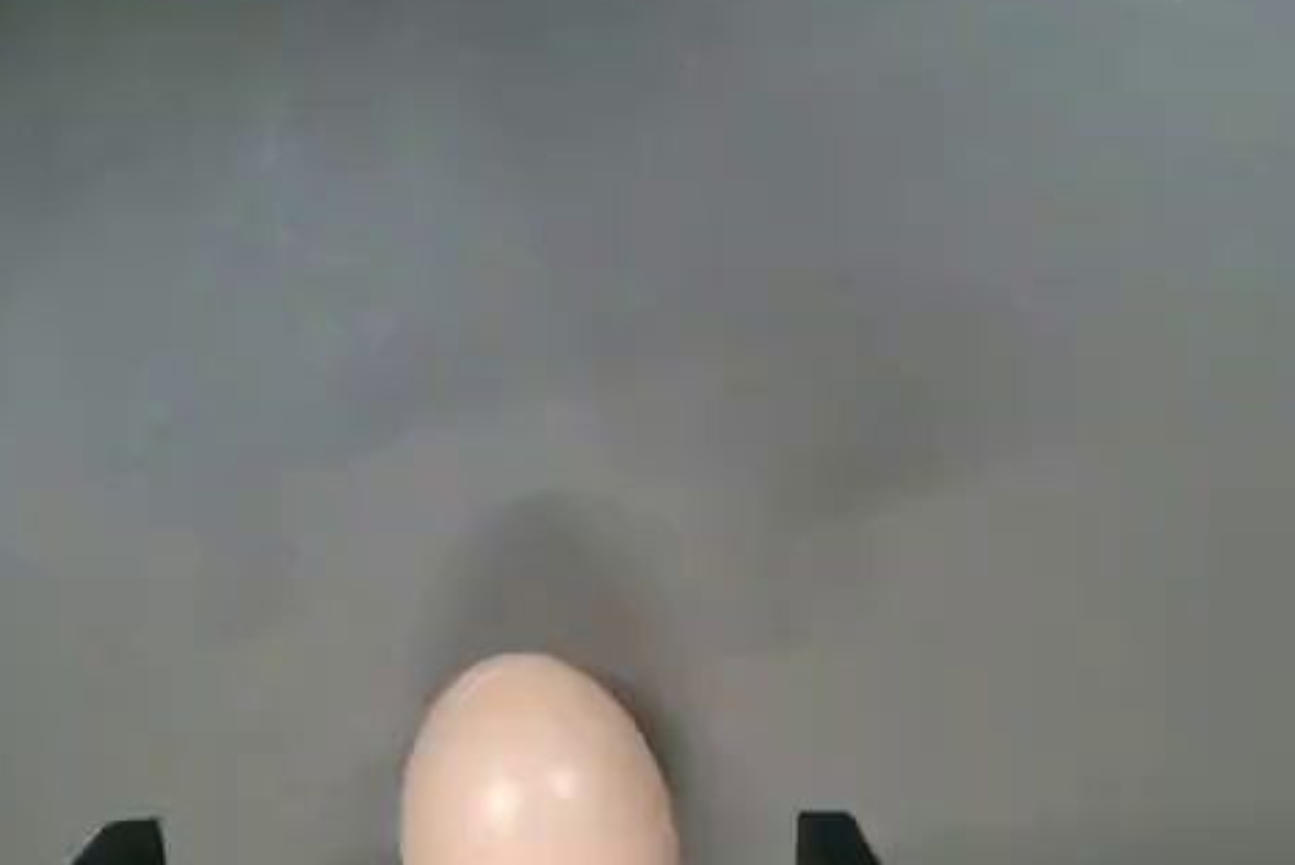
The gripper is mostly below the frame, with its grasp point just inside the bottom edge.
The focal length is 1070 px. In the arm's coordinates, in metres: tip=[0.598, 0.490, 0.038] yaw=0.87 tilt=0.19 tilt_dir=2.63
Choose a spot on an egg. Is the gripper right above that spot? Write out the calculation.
Egg: pixel (537, 819)
Where the gripper would land: (491, 824)
Offset right in the image ~ 0.007 m
Offset up in the image ~ 0.004 m
Image right, in the arm's axes = (cos(yaw), sin(yaw)) = (cos(0.87), sin(0.87)) = (0.645, 0.764)
Image up, in the arm's axes = (-sin(yaw), cos(yaw)) = (-0.764, 0.645)
Move = offset right * image right + offset up * image up = 0.007 * (0.645, 0.764) + 0.004 * (-0.764, 0.645) = (0.001, 0.008) m
Goal = tip + move = (0.598, 0.490) + (0.001, 0.008) = (0.599, 0.498) m
Length of the move = sqrt(0.001**2 + 0.008**2) = 0.008 m
Lined up (within 0.02 m)? 0.008 < 0.02, so yes
